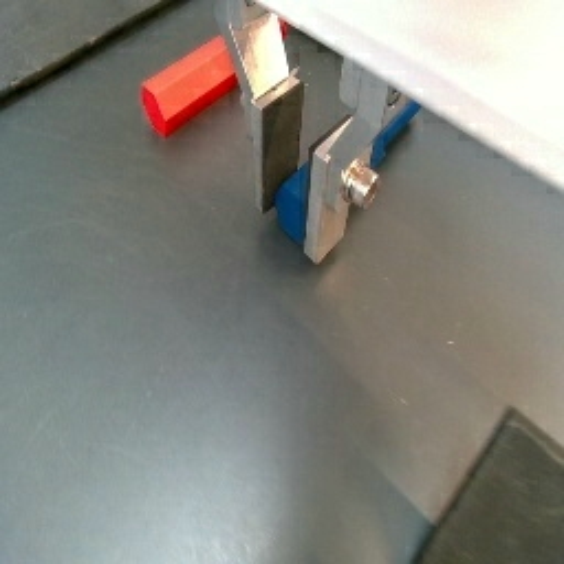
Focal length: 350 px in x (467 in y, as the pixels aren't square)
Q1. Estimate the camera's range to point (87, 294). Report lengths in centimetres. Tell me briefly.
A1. Around 14.4cm.

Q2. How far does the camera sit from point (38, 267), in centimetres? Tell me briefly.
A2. Roughly 15.1cm from the viewpoint.

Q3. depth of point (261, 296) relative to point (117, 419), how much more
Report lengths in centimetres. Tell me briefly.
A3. Close to 2.3cm.

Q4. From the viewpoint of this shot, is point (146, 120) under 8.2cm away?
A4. no

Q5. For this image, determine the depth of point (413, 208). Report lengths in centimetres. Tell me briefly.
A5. Estimated at 16.5cm.

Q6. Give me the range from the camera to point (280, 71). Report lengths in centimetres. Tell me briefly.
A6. Roughly 13.7cm from the viewpoint.

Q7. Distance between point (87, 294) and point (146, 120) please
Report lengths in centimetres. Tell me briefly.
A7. The distance is about 9.4cm.

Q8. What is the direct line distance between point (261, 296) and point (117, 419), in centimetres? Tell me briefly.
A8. I get 6.3cm.

